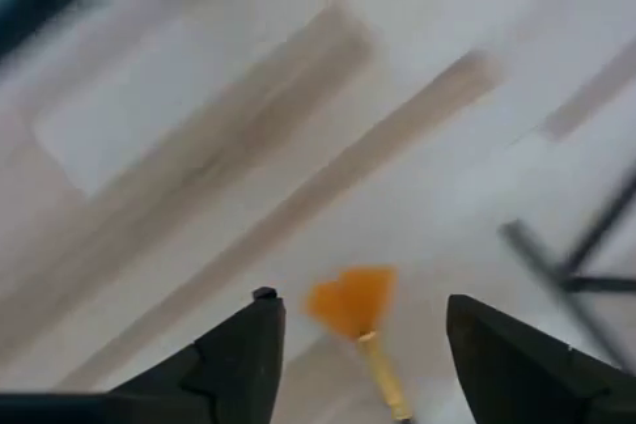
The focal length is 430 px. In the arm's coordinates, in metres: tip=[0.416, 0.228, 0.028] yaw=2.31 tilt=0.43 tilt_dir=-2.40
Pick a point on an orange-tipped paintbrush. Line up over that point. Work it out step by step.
Orange-tipped paintbrush: at (350, 300)
Where the gripper would land: (360, 299)
Gap right in the picture ≈ -0.003 m
Gap up in the picture ≈ -0.001 m
Picture right, in the arm's axes = (cos(yaw), sin(yaw)) = (cos(2.31), sin(2.31)) = (-0.674, 0.739)
Picture up, in the arm's axes = (-sin(yaw), cos(yaw)) = (-0.739, -0.674)
Move = gap right × picture right + gap up × picture up = -0.003 × (-0.674, 0.739) + (-0.001) × (-0.739, -0.674) = (0.003, -0.002) m
Target = tip + move = (0.416, 0.228) + (0.003, -0.002) = (0.419, 0.226) m
Length of the move = √(0.003² + (-0.002)²) = 0.004 m
Lined up before moving (within 0.02 m)? 0.004 < 0.02, so yes
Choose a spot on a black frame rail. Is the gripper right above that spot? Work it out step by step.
Black frame rail: at (562, 276)
Where the gripper would land: (360, 299)
Gap right in the picture ≈ 0.069 m
Gap up in the picture ≈ 0.007 m
Picture right, in the arm's axes = (cos(yaw), sin(yaw)) = (cos(2.31), sin(2.31)) = (-0.674, 0.739)
Picture up, in the arm's axes = (-sin(yaw), cos(yaw)) = (-0.739, -0.674)
Move = gap right × picture right + gap up × picture up = 0.069 × (-0.674, 0.739) + 0.007 × (-0.739, -0.674) = (-0.052, 0.046) m
Target = tip + move = (0.416, 0.228) + (-0.052, 0.046) = (0.364, 0.274) m
Length of the move = √((-0.052)² + 0.046²) = 0.069 m
Lined up (within 0.02 m)? 0.069 ≥ 0.02, so no
